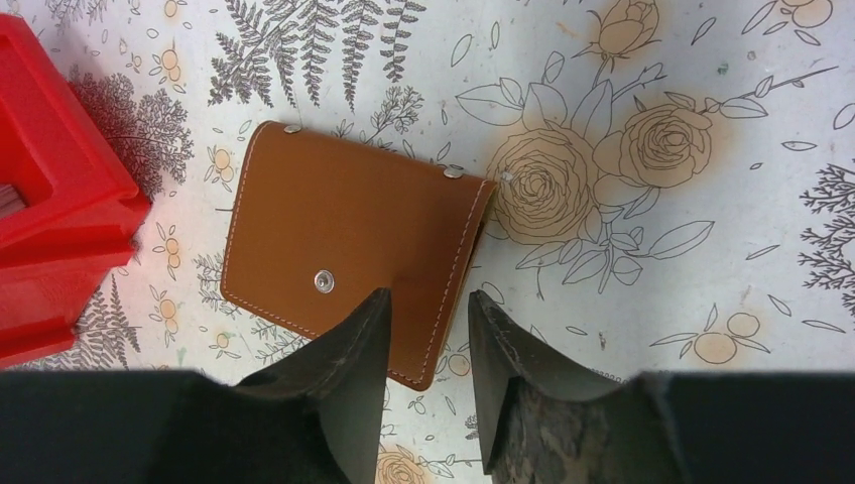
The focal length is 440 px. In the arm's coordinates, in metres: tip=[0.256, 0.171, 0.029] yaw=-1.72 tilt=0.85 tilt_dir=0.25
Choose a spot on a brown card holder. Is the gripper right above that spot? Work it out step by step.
Brown card holder: pixel (354, 212)
Where the gripper would land: (437, 296)
Error right in the image ~ -0.033 m
Error up in the image ~ 0.029 m
Image right, in the arm's axes = (cos(yaw), sin(yaw)) = (cos(-1.72), sin(-1.72)) = (-0.149, -0.989)
Image up, in the arm's axes = (-sin(yaw), cos(yaw)) = (0.989, -0.149)
Move = error right * image right + error up * image up = -0.033 * (-0.149, -0.989) + 0.029 * (0.989, -0.149) = (0.034, 0.028) m
Goal = tip + move = (0.256, 0.171) + (0.034, 0.028) = (0.290, 0.199) m
Distance to move = sqrt(0.034**2 + 0.028**2) = 0.044 m
Lined up (within 0.02 m)? 0.044 >= 0.02, so no
